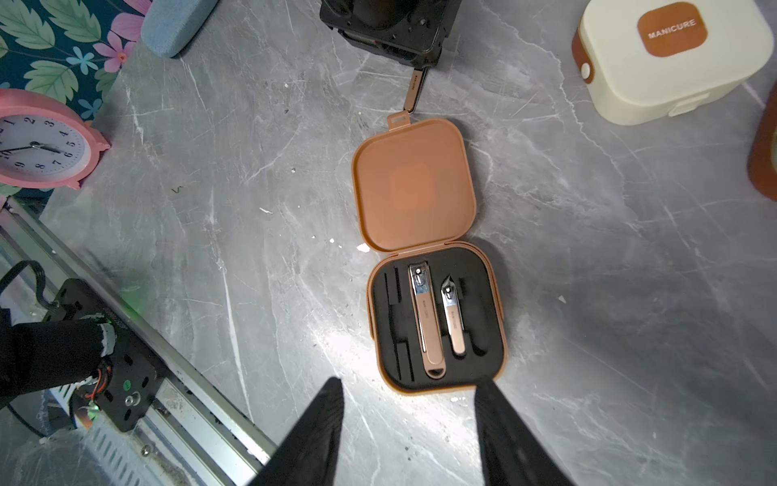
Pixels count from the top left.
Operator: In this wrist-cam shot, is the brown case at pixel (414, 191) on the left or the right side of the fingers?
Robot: right
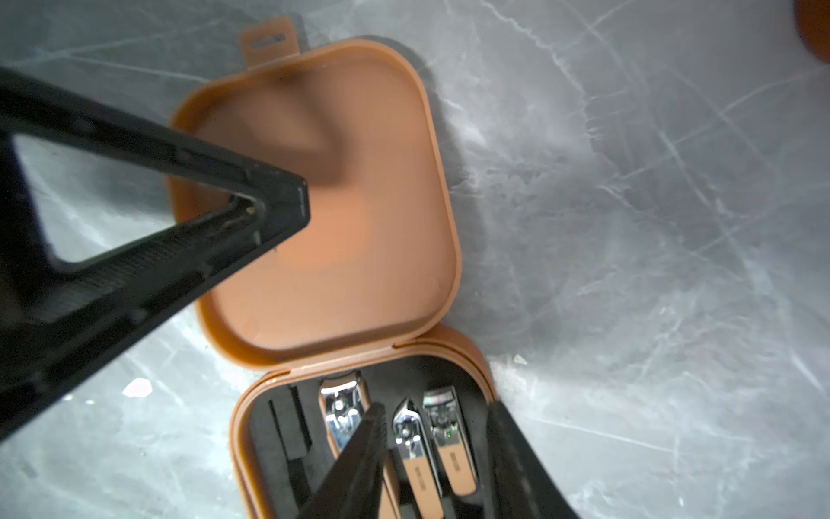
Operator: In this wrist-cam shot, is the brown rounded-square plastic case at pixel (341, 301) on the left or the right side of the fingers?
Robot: left
